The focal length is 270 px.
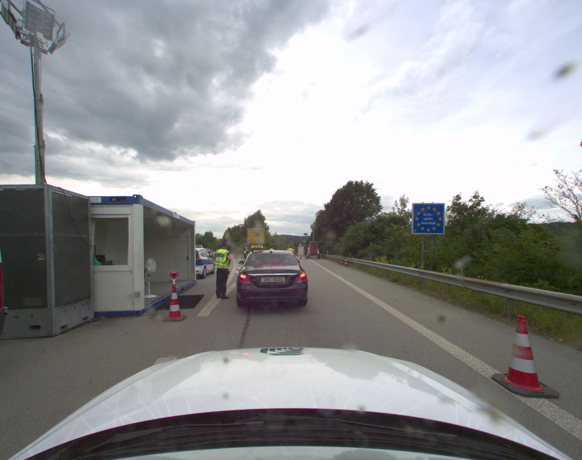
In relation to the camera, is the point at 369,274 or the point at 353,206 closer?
the point at 369,274

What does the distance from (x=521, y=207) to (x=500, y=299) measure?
886cm

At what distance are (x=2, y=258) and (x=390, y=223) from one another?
2422cm

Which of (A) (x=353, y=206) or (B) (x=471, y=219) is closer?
(B) (x=471, y=219)

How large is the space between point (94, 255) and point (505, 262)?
11040mm

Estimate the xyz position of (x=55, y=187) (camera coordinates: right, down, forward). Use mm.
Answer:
(-4338, -770, 4744)

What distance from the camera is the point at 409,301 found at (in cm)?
755

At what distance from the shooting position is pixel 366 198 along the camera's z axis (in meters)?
43.1

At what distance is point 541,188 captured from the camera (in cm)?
1073

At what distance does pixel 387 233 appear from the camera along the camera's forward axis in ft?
76.1

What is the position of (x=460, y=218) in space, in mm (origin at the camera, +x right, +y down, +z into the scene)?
(9995, -656, 16395)

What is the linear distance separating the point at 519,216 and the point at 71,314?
53.9 feet

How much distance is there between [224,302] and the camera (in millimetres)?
7400

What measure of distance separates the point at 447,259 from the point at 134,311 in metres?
12.8

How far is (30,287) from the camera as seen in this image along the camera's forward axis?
4478mm

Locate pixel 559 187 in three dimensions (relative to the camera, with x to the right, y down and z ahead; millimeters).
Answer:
(8691, -1330, 9206)

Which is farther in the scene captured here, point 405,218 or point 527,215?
point 405,218

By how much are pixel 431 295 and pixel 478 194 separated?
25.7ft

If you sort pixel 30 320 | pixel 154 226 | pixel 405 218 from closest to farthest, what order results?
pixel 30 320
pixel 154 226
pixel 405 218

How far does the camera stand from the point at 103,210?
601 centimetres

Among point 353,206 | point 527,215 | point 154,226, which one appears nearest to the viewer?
point 154,226

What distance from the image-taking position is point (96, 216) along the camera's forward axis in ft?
19.7

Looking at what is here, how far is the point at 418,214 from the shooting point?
43.8 feet
